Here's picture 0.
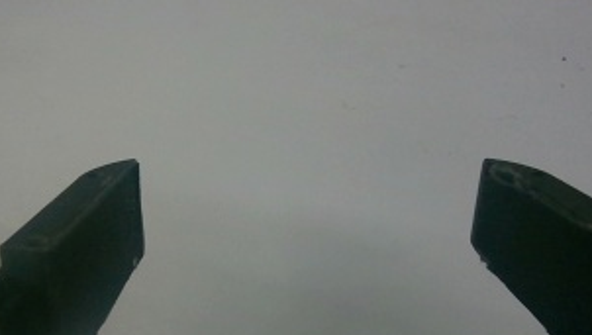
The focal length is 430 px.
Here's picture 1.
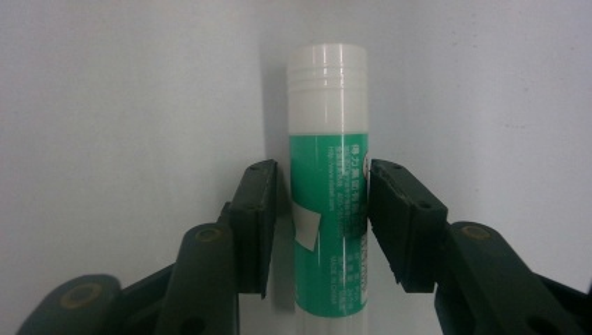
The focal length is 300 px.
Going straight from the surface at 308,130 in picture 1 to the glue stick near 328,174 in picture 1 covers 12 mm.
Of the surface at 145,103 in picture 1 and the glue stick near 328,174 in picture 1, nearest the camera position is the glue stick near 328,174 in picture 1.
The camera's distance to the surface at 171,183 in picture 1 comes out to 105 mm.
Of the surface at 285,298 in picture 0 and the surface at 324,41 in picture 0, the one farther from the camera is the surface at 324,41 in picture 0.
